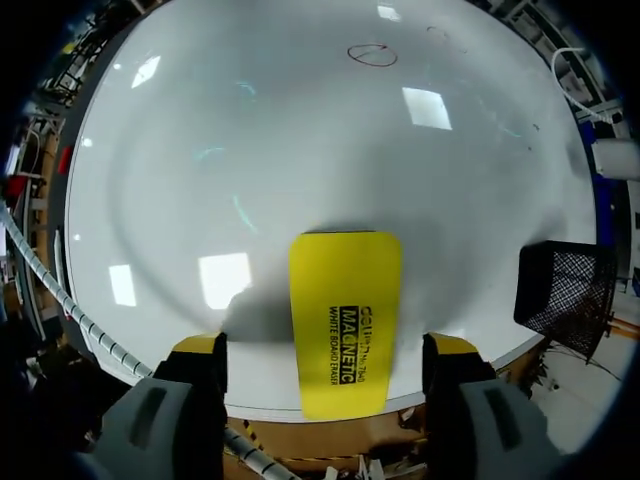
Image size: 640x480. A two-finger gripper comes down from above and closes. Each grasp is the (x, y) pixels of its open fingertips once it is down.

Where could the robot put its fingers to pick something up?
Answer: [[277, 332], [400, 324]]

